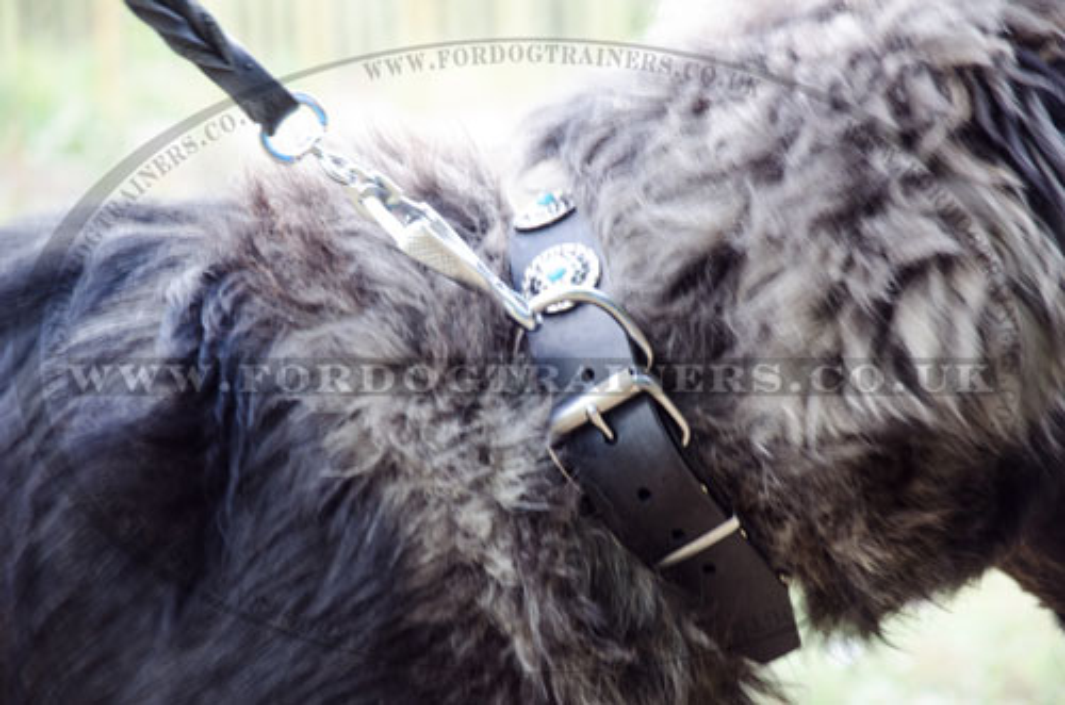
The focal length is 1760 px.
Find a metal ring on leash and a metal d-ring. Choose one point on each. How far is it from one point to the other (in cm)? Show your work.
Metal ring on leash: at (297, 130), depth ≈ 73.1 cm
Metal d-ring: at (597, 303), depth ≈ 67.3 cm
Gap in the image plane ≈ 14.3 cm
Depth gap = 73.1 - 67.3 = 5.8 cm
Distance = √(gap in the image plane² + depth gap²) = √(14.3² + 5.8²) = 15.4 cm
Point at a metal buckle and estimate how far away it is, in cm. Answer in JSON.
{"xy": [610, 401], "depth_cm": 66.8}
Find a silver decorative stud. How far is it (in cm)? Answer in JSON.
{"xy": [561, 271], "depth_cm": 68.6}
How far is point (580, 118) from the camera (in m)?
0.72
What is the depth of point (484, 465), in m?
0.68
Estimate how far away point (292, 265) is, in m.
0.72
